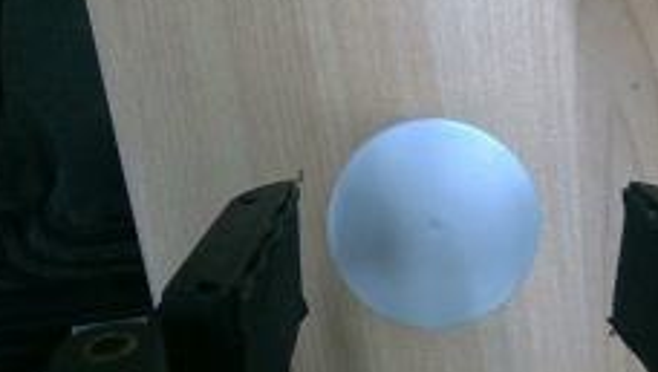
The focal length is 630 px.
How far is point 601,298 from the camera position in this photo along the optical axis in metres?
0.168

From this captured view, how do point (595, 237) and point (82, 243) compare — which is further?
point (82, 243)

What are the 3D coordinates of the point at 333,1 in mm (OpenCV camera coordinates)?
(2, -49, 167)

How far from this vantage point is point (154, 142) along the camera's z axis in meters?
0.177

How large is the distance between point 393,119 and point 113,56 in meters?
0.077

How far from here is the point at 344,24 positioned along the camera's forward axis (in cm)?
16.7

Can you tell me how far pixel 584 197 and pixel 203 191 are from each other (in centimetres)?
10.4

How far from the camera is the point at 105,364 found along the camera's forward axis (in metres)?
0.068

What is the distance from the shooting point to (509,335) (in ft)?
0.566

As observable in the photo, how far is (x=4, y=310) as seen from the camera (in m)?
0.345

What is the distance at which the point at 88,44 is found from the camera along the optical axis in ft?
0.842

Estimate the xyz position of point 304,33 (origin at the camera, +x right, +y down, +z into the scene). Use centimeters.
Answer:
(-0.6, -4.1, 16.9)

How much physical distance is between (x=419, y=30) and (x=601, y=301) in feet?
0.297

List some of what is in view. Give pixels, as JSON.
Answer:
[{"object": "white round cap", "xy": [437, 220]}]

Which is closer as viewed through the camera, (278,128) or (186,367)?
(186,367)

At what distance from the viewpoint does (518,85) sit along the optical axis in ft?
0.538

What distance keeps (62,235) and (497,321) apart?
0.716 ft

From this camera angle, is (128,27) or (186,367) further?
(128,27)
